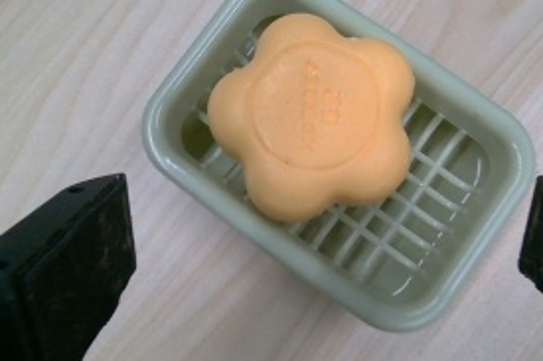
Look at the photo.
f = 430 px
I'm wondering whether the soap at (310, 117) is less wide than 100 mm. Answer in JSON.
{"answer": true}

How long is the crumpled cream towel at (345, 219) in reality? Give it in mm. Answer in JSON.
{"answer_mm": null}

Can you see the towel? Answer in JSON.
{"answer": false}

